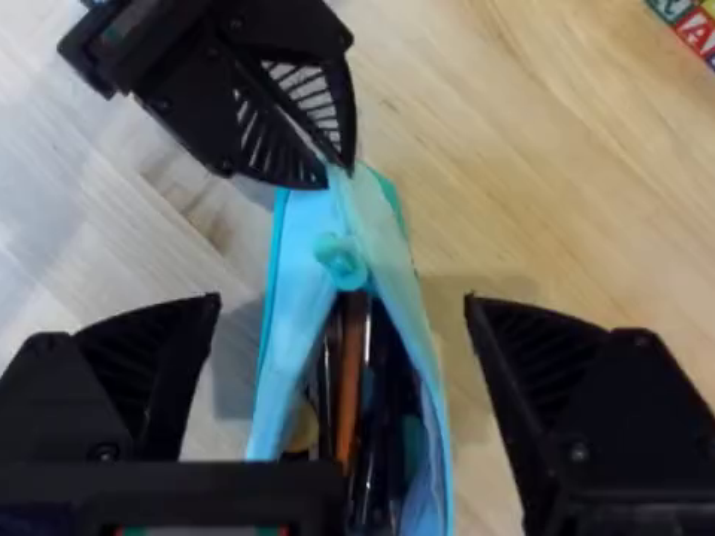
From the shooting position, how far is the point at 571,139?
0.363m

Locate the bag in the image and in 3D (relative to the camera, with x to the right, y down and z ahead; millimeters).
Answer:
(353, 372), at (-2, 54, 283)

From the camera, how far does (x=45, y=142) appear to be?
338 millimetres

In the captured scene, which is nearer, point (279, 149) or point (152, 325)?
point (152, 325)

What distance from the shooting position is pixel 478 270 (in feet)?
1.158

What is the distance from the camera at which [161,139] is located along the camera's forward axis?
0.344 metres

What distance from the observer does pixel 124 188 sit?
0.340m

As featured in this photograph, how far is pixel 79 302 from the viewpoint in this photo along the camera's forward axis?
334 mm

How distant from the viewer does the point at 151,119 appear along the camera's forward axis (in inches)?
13.54

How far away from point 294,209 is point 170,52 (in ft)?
0.322

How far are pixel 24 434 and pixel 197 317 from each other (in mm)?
61

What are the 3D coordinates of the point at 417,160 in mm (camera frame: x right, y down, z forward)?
(39, -70, 354)

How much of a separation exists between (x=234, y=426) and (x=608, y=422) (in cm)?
26.3

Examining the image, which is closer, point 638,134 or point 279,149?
point 279,149

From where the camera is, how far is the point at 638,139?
366mm

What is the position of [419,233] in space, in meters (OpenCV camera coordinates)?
(0.039, -0.023, 0.351)

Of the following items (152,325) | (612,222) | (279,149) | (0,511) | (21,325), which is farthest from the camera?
(612,222)

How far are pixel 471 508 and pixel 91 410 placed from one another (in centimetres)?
28.5
